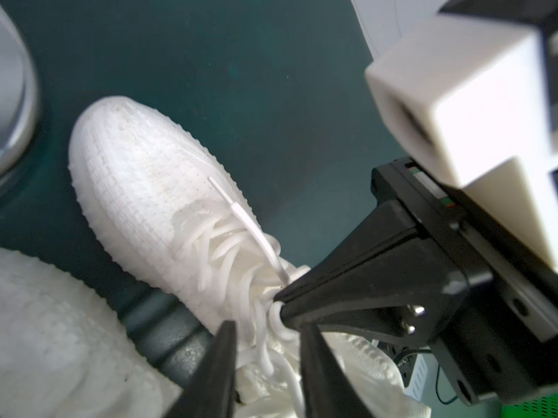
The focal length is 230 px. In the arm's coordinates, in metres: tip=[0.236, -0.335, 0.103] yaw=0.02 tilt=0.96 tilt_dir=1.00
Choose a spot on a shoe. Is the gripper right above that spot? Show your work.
Shoe: pixel (38, 354)
Spot straight below the gripper: (215, 318)
Gap right in the picture ~ -0.071 m
Gap up in the picture ~ -0.007 m
Picture right, in the arm's axes = (cos(yaw), sin(yaw)) = (cos(0.02), sin(0.02)) = (1.000, 0.020)
Picture up, in the arm's axes = (-sin(yaw), cos(yaw)) = (-0.020, 1.000)
Move = gap right * picture right + gap up * picture up = -0.071 * (1.000, 0.020) + (-0.007) * (-0.020, 1.000) = (-0.071, -0.008) m
Goal = tip + move = (0.236, -0.335) + (-0.071, -0.008) = (0.165, -0.343) m
Length of the move = sqrt((-0.071)**2 + (-0.008)**2) = 0.071 m
Lined up (within 0.02 m)? 0.071 >= 0.02, so no
